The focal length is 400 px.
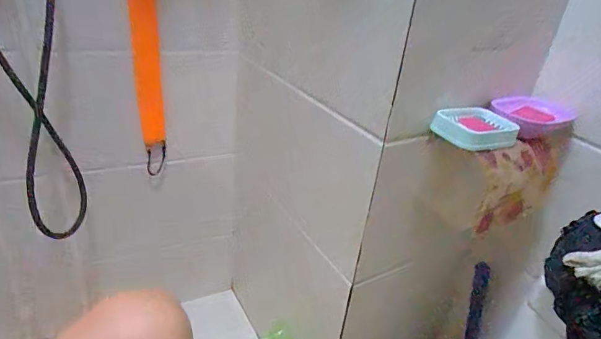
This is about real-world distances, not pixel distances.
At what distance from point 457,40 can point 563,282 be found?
1.216 ft

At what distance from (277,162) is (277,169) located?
22mm

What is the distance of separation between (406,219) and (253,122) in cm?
32.6

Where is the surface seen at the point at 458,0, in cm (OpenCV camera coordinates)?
(22.3, -23.8, 56.1)

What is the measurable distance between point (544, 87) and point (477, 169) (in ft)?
0.88

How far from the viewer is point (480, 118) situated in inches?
26.12

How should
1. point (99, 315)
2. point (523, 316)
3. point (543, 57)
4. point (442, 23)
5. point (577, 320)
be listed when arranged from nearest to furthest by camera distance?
point (99, 315) → point (577, 320) → point (442, 23) → point (523, 316) → point (543, 57)

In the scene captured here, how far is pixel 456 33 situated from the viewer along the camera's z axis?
1.977 ft

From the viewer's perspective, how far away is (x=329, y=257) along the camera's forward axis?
0.75 meters

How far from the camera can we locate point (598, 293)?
48.0cm

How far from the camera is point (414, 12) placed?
0.53m

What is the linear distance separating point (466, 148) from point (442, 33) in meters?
0.17

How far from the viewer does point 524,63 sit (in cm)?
70.4

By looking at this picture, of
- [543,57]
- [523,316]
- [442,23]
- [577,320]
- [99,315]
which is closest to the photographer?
[99,315]

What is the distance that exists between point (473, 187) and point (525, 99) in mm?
235

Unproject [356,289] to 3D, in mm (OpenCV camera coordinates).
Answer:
(110, 234, 778)

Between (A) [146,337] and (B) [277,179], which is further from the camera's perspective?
(B) [277,179]

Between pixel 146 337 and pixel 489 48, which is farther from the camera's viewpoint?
pixel 489 48

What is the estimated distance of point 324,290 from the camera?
0.79 metres

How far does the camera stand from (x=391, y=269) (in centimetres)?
75.6

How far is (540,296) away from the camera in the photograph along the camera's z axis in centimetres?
62.7

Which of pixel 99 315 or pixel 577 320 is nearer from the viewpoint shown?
pixel 99 315

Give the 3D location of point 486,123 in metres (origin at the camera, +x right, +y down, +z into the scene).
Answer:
(0.307, -0.076, 0.659)
